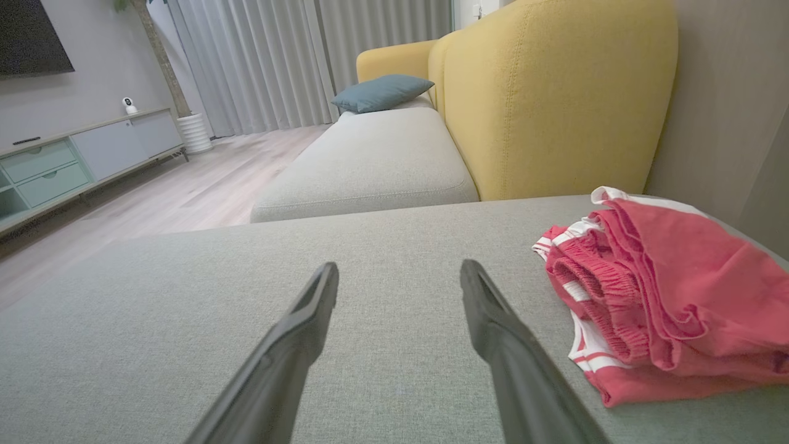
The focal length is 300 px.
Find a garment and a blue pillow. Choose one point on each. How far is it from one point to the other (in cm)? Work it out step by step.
Garment: at (672, 290), depth ≈ 19.9 cm
Blue pillow: at (382, 93), depth ≈ 163.0 cm
Gap in the image plane ≈ 89.4 cm
Depth gap = 163.0 - 19.9 = 143.1 cm
Total distance = √(gap in the image plane² + depth gap²) = √(89.4² + 143.1²) = 168.7 cm
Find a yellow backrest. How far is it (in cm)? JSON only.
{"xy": [551, 93], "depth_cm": 50.3}
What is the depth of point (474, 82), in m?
0.714
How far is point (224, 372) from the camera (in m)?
0.266
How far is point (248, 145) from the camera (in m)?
3.172
